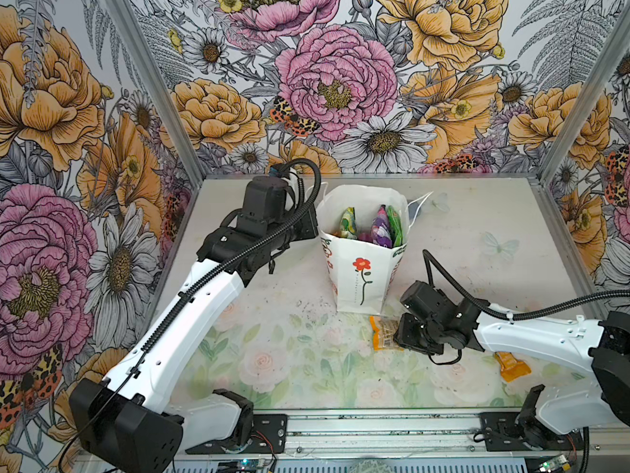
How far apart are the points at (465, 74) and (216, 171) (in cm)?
85.3
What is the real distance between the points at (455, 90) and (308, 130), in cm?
45.2
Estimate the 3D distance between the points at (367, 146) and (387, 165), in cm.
11.1
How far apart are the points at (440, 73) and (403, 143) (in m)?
0.247
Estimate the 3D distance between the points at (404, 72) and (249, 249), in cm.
71.3
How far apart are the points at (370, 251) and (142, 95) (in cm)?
72.7
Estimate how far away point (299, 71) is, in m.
0.979
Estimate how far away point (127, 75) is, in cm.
88.5
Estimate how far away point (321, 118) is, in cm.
109.5
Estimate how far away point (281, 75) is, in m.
0.987
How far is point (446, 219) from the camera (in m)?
1.144
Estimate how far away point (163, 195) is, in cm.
104.7
